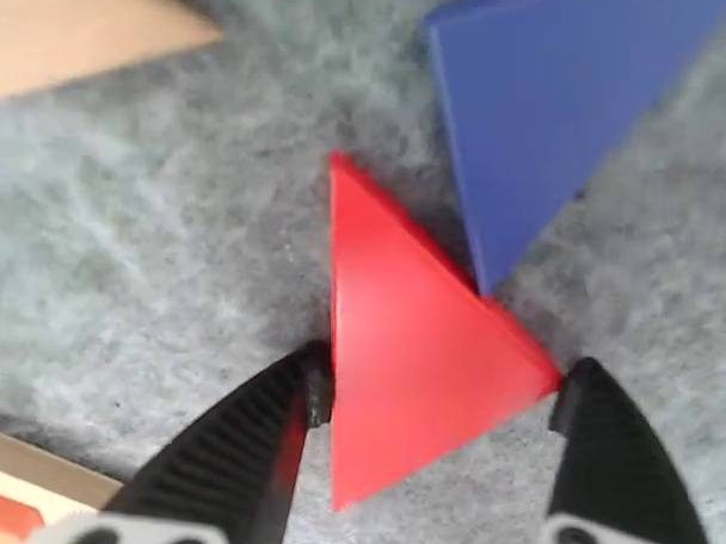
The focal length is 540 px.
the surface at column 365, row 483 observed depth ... 13.1 centimetres.
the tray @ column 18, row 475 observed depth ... 12.7 centimetres.
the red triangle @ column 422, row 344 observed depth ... 10.5 centimetres.
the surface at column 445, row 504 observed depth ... 15.0 centimetres.
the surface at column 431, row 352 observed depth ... 10.5 centimetres.
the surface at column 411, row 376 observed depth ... 10.9 centimetres.
